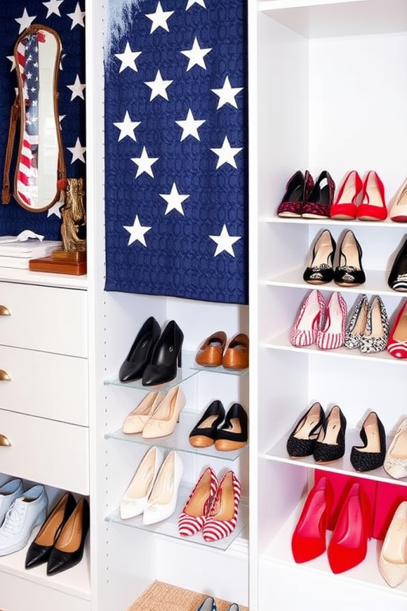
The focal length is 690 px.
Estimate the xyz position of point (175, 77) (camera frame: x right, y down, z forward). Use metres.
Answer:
(-0.08, -0.66, 1.96)

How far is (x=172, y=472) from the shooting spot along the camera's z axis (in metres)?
2.31

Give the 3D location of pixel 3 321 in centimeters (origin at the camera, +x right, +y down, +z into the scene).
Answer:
(-64, 5, 221)

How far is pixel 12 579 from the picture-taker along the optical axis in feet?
7.47

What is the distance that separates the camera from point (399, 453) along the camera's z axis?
2088mm

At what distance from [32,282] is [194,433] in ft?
2.24

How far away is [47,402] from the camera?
2.17 m

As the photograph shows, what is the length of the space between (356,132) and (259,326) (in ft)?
2.40

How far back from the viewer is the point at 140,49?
199 cm

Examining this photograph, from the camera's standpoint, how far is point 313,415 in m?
2.26

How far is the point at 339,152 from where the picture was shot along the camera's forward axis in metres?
2.24

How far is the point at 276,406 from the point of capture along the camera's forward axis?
2.16 m

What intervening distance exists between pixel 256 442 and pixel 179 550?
584 mm

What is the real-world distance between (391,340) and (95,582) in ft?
3.68

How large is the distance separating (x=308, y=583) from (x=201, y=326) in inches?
34.1

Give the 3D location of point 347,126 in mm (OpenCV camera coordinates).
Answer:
(468, -584, 2207)

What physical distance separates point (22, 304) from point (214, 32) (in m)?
1.01

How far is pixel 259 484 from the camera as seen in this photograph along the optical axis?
6.81ft
